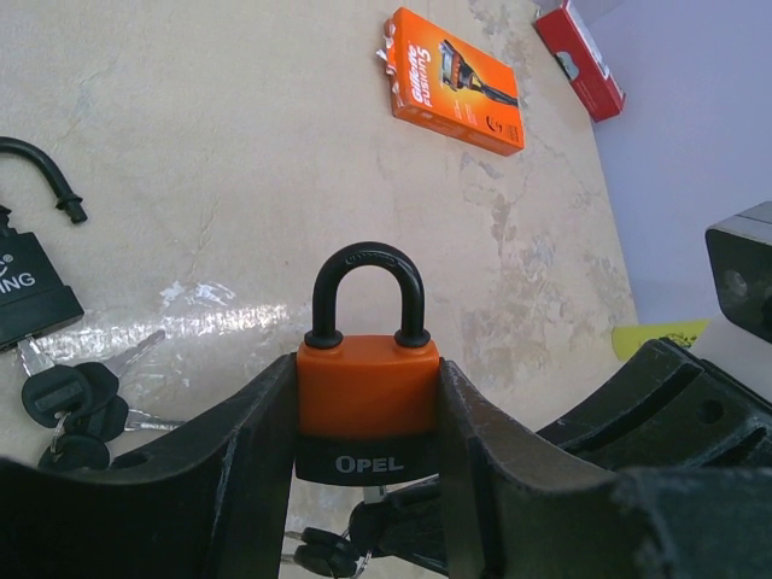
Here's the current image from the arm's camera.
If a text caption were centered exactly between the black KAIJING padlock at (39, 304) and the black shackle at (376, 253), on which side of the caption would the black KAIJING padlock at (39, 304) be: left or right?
left
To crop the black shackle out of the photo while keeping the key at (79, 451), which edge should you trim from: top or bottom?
top
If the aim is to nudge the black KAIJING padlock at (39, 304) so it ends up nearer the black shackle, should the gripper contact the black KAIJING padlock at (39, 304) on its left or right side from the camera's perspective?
left
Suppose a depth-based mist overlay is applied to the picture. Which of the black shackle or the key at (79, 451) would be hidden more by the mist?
the key
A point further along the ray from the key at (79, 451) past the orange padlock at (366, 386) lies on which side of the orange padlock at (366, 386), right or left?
right
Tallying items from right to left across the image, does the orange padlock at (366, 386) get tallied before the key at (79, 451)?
yes
